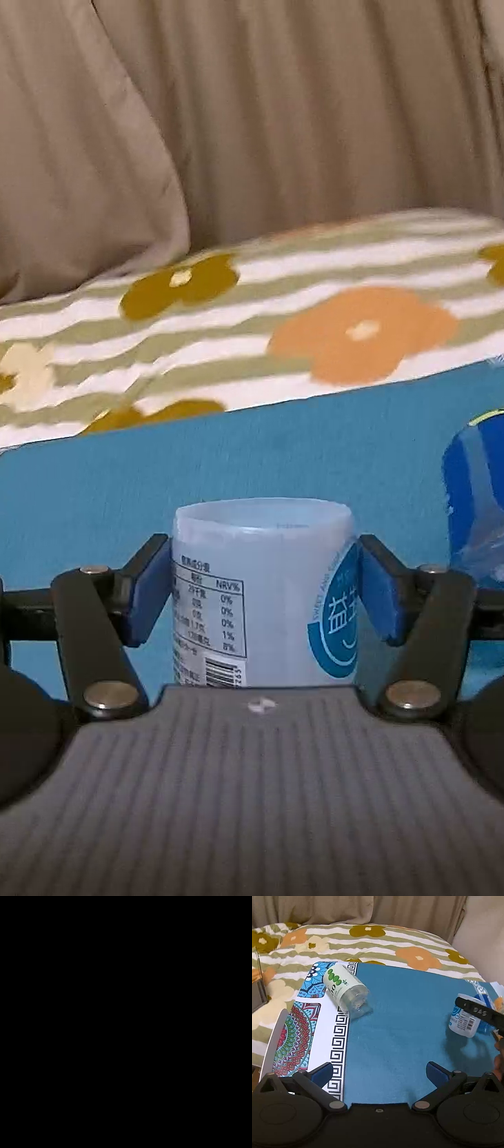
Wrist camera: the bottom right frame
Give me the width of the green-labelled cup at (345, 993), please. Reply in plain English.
About 2.3 inches, judging by the image.
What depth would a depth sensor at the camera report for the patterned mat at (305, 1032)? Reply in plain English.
It's roughly 9.7 inches from the lens.
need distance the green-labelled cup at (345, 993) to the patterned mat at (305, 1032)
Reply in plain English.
I'd say 4.2 inches.
